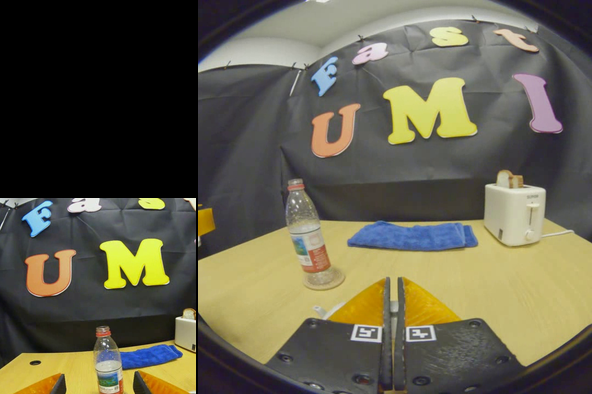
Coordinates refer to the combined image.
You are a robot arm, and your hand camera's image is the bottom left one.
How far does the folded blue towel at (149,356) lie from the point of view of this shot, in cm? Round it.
48 cm.
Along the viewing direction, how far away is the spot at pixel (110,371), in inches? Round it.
10 in.
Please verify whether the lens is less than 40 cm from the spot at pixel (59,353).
No.
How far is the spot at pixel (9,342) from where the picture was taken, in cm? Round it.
68 cm.
